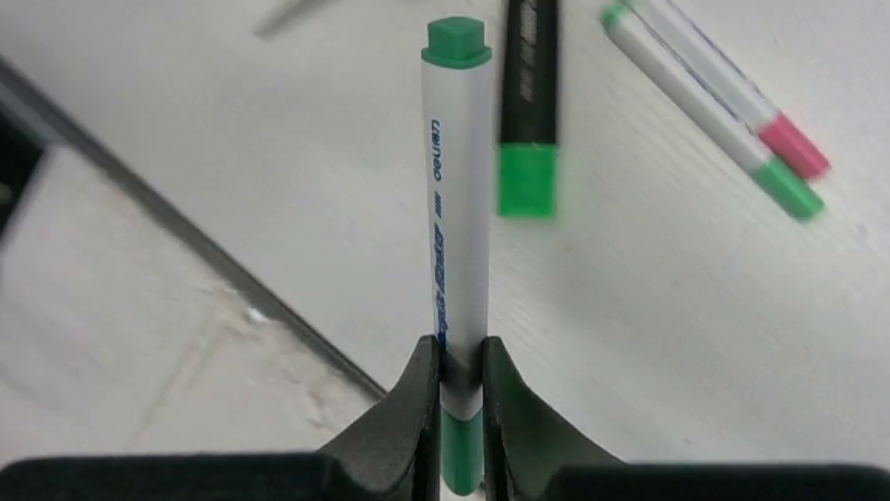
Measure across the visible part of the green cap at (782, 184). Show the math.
Physical span ≈ 2.9 cm
Endpoints: (764, 166), (813, 215)
Span in the image = √((813 − 764)² + (215 − 166)²) = 69 px
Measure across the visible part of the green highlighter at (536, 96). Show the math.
Physical span ≈ 2.4 cm
Endpoints: (502, 96), (558, 97)
Span in the image = √((558 − 502)² + (97 − 96)²) = 56 px
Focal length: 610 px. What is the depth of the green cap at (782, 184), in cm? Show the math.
Distance = focal length × physical span / span in the image = 610 × 2.9 / 69 = 25.6 cm
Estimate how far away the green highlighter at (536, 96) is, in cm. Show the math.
Distance = focal length × physical span / span in the image = 610 × 2.4 / 56 = 26.1 cm
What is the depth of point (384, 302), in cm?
30.2
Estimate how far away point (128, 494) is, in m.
0.033
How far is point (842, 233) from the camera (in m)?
0.255
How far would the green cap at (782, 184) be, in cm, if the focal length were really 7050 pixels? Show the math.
Distance = focal length × physical span / span in the image = 7050 × 2.9 / 69 = 296.3 cm
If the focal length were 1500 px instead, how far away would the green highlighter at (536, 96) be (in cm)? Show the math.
Distance = focal length × physical span / span in the image = 1500 × 2.4 / 56 = 64.3 cm
